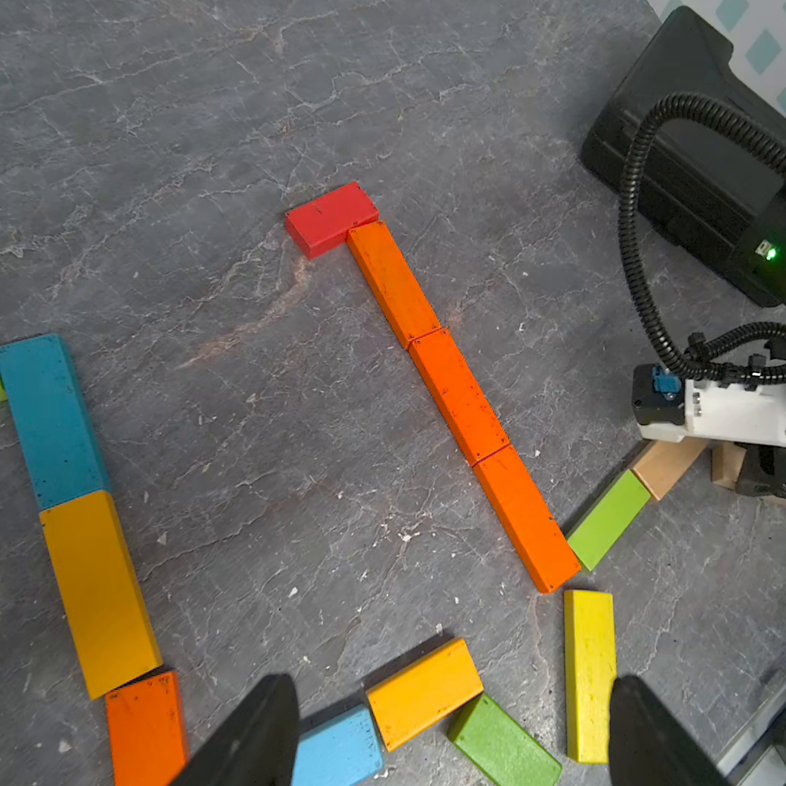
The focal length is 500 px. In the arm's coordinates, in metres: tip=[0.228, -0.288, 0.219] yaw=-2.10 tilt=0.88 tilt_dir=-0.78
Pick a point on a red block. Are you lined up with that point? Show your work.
Red block: at (316, 223)
Going straight down, the gripper lands at: (342, 657)
Error right in the image ~ -0.039 m
Error up in the image ~ 0.260 m
Image right, in the arm's axes = (cos(yaw), sin(yaw)) = (cos(-2.10), sin(-2.10)) = (-0.505, -0.863)
Image up, in the arm's axes = (-sin(yaw), cos(yaw)) = (0.863, -0.505)
Move = error right * image right + error up * image up = -0.039 * (-0.505, -0.863) + 0.260 * (0.863, -0.505) = (0.244, -0.098) m
New position = tip + move = (0.228, -0.288) + (0.244, -0.098) = (0.472, -0.386) m
Length of the move = sqrt(0.244**2 + (-0.098)**2) = 0.263 m
Lined up (within 0.02 m)? 0.263 >= 0.02, so no
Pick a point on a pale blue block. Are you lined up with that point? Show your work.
Pale blue block: at (341, 756)
Going straight down, the gripper lands at: (342, 657)
Error right in the image ~ 0.001 m
Error up in the image ~ -0.043 m
Image right, in the arm's axes = (cos(yaw), sin(yaw)) = (cos(-2.10), sin(-2.10)) = (-0.505, -0.863)
Image up, in the arm's axes = (-sin(yaw), cos(yaw)) = (0.863, -0.505)
Move = error right * image right + error up * image up = 0.001 * (-0.505, -0.863) + (-0.043) * (0.863, -0.505) = (-0.038, 0.021) m
New position = tip + move = (0.228, -0.288) + (-0.038, 0.021) = (0.190, -0.267) m
Length of the move = sqrt((-0.038)**2 + 0.021**2) = 0.043 m
Lined up (within 0.02 m)? 0.043 >= 0.02, so no
